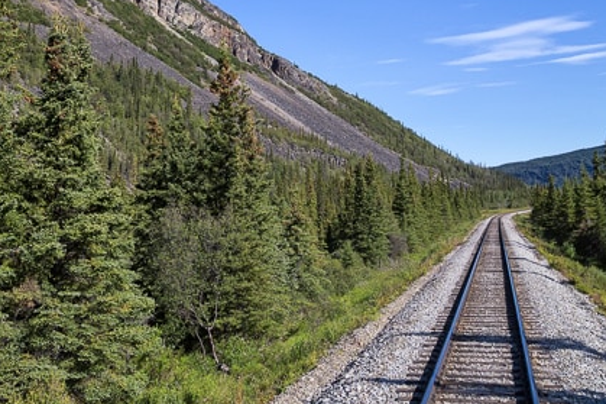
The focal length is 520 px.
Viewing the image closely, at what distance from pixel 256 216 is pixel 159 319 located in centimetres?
657

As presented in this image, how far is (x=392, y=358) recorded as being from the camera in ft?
39.6

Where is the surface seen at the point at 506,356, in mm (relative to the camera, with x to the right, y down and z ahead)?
(4107, 3141, 11865)

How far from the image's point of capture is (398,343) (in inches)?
525

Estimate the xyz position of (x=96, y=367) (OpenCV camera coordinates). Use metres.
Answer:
(-5.37, 4.25, 13.12)

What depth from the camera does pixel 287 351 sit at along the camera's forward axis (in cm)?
1701

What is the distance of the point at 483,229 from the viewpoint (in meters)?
70.3

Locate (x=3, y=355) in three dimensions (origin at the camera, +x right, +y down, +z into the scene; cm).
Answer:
(-693, 356, 1142)

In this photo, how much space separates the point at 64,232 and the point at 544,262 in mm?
28727

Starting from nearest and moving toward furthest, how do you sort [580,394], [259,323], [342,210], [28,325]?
[580,394] → [28,325] → [259,323] → [342,210]

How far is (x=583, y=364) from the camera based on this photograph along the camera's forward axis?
11562 mm

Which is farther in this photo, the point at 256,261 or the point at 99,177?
the point at 256,261

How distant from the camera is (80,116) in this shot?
1291cm

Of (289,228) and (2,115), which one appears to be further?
(289,228)

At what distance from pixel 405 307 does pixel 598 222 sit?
42.9m

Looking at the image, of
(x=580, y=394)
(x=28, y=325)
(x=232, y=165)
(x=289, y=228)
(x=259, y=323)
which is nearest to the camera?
(x=580, y=394)

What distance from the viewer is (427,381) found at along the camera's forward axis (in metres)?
10.2

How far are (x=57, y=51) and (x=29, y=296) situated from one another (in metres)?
6.80

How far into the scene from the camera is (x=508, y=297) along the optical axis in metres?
19.0

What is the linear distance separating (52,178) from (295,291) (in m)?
18.5

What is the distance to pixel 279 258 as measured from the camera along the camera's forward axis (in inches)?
1076

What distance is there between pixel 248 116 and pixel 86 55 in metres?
13.4

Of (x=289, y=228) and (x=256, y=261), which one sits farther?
(x=289, y=228)
